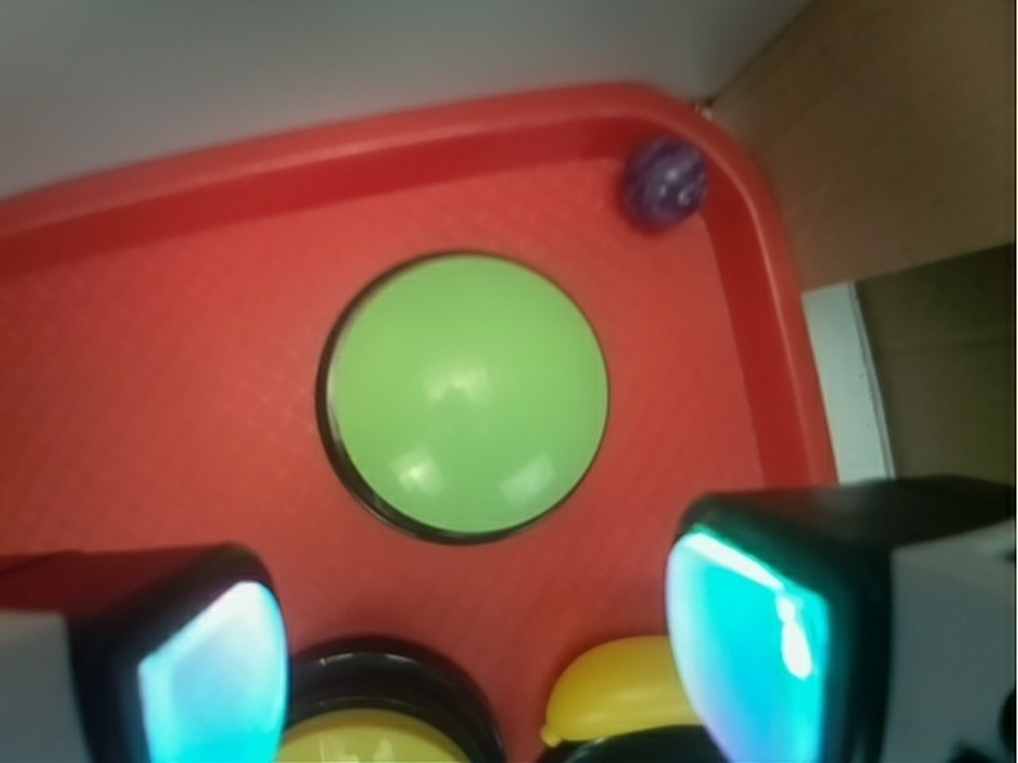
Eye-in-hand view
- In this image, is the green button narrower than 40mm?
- No.
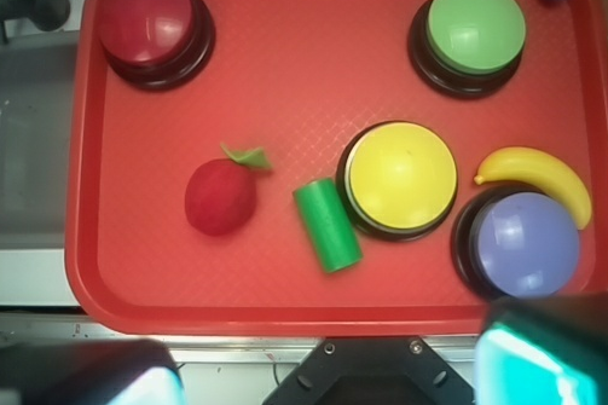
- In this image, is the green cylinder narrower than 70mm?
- Yes.
